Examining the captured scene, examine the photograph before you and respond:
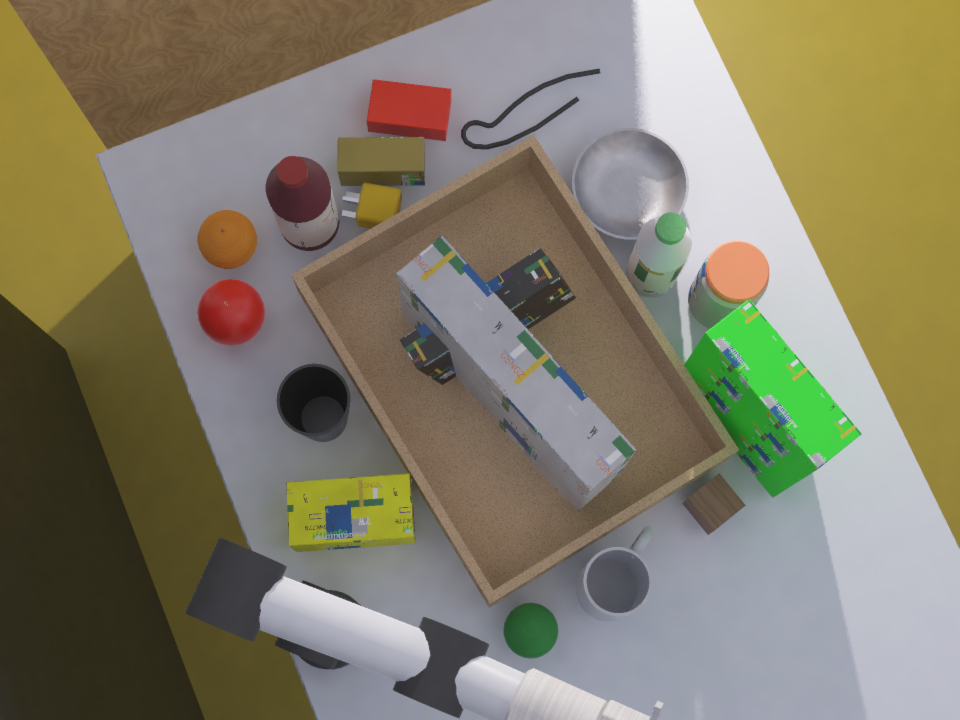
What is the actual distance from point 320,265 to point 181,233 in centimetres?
18.7

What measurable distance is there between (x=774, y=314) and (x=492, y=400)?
0.346 metres

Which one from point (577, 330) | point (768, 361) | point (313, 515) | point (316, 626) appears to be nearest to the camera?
point (316, 626)

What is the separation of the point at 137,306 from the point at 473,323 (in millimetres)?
1031

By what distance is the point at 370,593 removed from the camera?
1.616 metres

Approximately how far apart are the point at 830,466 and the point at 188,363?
0.702 metres

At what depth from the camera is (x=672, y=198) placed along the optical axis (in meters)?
1.697

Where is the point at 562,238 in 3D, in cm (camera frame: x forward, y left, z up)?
(169.6, -9.1, 13.4)

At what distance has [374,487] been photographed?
1569 millimetres

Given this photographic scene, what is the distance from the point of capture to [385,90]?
1.699 metres

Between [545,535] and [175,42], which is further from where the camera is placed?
[175,42]

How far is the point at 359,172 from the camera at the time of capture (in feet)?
5.464

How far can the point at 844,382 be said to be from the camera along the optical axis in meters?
1.668

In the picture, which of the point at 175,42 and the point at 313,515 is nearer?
the point at 313,515

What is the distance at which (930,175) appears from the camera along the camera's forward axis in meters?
2.430

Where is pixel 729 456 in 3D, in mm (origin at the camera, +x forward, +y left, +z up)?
(1588, -258, -100)

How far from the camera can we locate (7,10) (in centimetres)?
247.6

